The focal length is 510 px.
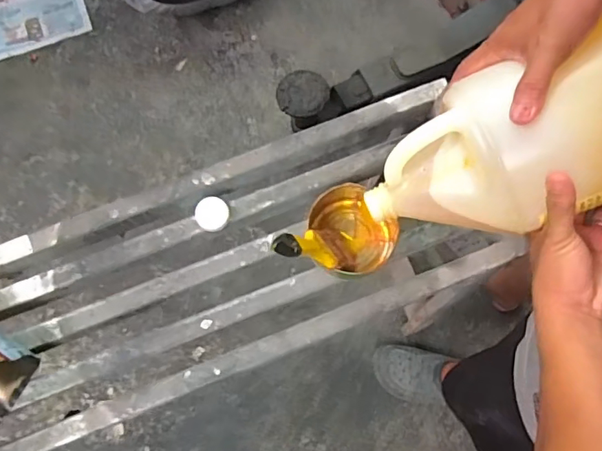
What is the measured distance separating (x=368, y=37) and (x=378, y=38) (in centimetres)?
3.0

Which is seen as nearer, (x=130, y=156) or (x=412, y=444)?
(x=412, y=444)

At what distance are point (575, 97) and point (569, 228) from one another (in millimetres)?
107

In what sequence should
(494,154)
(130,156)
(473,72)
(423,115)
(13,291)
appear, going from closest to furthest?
(494,154) → (473,72) → (13,291) → (423,115) → (130,156)

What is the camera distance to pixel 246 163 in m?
0.643

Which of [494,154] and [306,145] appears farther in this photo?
[306,145]

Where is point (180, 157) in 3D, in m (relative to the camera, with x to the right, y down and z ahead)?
(-0.327, -0.185, 1.384)

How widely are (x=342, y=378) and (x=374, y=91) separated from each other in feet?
2.349

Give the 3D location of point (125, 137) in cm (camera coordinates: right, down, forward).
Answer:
(-48.1, -24.2, 139.9)

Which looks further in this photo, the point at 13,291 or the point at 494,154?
the point at 13,291

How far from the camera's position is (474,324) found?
1.233 meters

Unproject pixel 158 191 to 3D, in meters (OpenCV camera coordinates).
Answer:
(-0.179, -0.043, 0.642)

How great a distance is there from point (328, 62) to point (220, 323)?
1021 millimetres

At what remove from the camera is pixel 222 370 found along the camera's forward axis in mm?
579

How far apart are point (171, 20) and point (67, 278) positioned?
1066 mm

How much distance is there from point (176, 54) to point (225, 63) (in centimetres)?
14.1

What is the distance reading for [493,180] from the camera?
43.8 cm

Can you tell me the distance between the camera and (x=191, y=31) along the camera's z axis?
4.752ft

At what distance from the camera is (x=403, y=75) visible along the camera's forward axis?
4.191 feet

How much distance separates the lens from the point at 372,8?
4.812 ft

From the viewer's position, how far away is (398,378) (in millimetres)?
1152

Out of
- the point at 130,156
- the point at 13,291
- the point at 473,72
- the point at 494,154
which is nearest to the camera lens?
the point at 494,154

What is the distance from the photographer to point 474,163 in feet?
1.455
